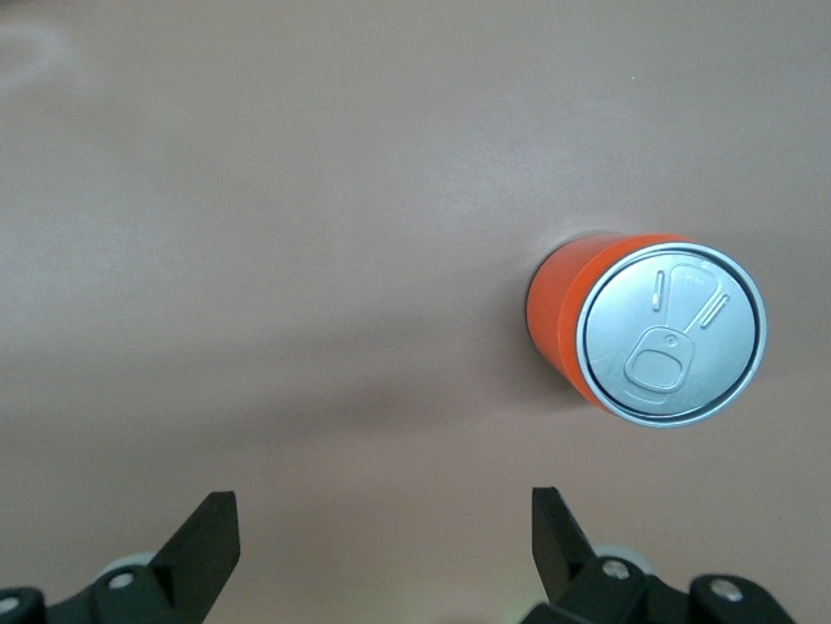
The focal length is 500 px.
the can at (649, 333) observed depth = 44 centimeters
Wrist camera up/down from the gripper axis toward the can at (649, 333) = Up
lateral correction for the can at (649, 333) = 22 centimeters to the right
